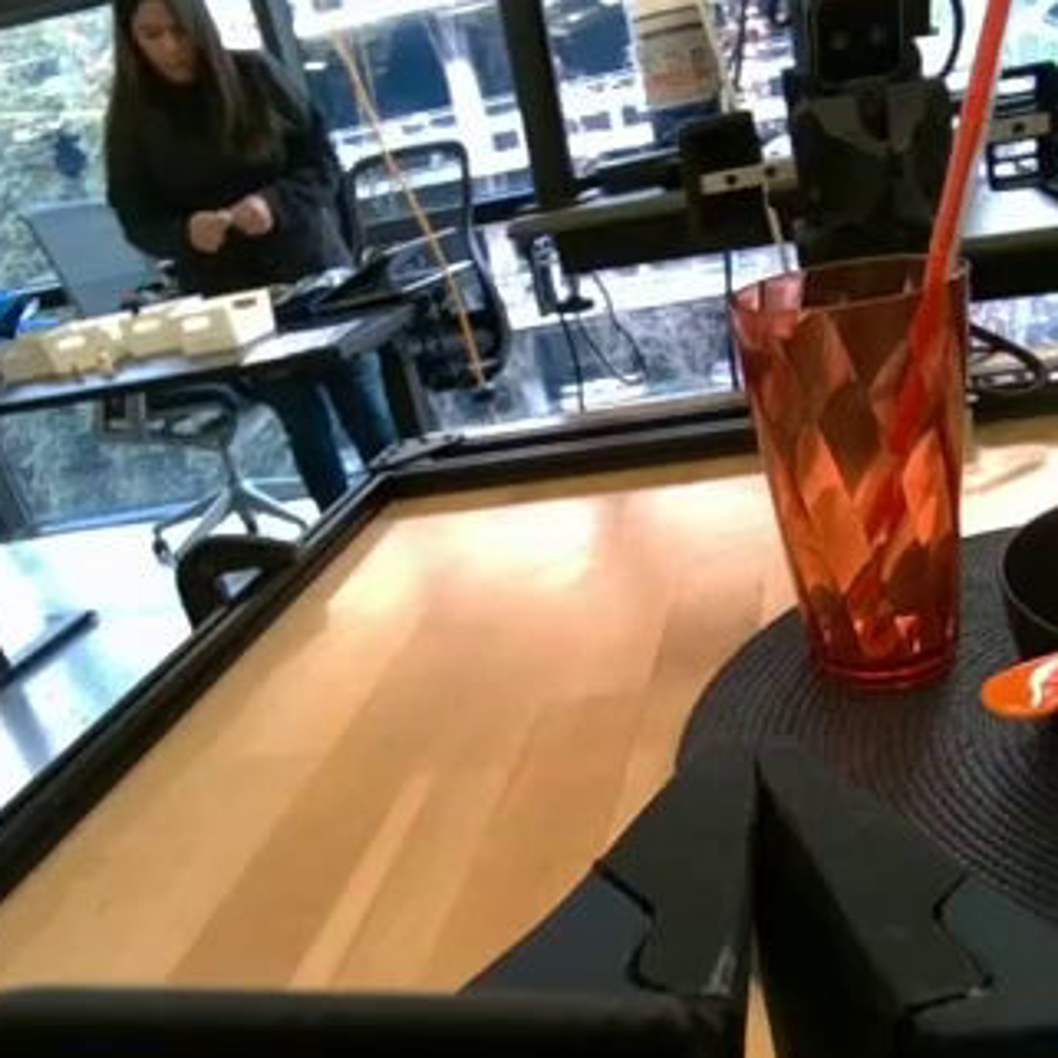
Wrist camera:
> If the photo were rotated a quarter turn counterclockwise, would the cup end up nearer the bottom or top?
top
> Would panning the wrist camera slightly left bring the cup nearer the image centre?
no
